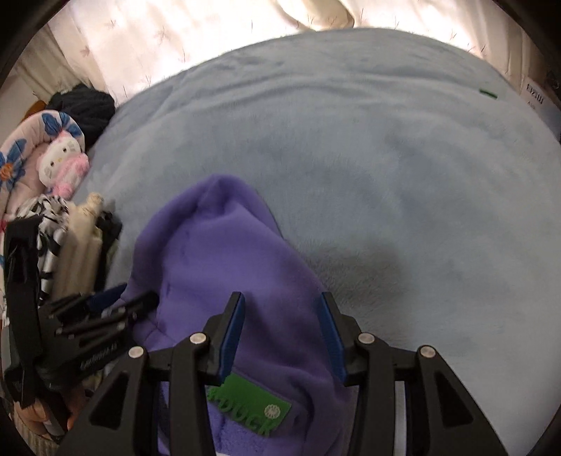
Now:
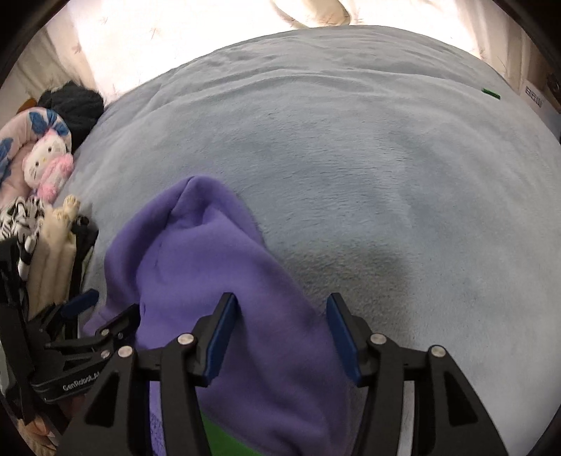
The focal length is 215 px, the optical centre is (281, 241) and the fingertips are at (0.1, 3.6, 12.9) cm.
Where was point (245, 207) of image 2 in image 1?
[263, 202]
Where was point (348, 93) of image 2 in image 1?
[350, 99]
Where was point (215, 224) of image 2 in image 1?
[236, 215]
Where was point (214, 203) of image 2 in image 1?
[235, 198]
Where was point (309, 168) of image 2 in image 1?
[316, 169]
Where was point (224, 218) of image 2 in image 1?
[244, 210]
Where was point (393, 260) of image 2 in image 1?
[385, 248]
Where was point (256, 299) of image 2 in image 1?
[270, 287]
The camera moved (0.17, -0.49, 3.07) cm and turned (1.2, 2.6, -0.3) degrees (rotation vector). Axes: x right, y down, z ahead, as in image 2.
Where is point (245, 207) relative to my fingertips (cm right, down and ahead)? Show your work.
Match in image 1: (263, 202)
Lens distortion: small
Corrected for the turn = (263, 202) rotated by (-1.2, -2.6, 0.3) degrees = (253, 206)
Disparity in x = 253 - 245 = 8 px, too small to triangulate
Depth by eye: about 15.1 cm
Right of the camera = (x - centre x) * depth / focal length = (245 - 281) * 15.1 / 215 = -2.5 cm
Down from the camera = (y - centre y) * depth / focal length = (207 - 241) * 15.1 / 215 = -2.4 cm
Offset = (right, down, depth) - fingertips = (-2.5, -2.4, 15.1) - (0.1, 3.6, 12.9) = (-2.6, -6.0, 2.2) cm
Between the fingers? no
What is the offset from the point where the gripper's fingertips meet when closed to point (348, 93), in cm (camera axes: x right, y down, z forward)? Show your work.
Match in image 1: (350, 99)
Lens distortion: too large to triangulate
Depth by eye: about 18.0 cm
Right of the camera: about 7.2 cm
Down from the camera: about -15.7 cm
Offset = (right, down, depth) - fingertips = (7.2, -15.7, 18.0) - (0.1, 3.6, 12.9) = (7.1, -19.3, 5.1) cm
Between the fingers? no
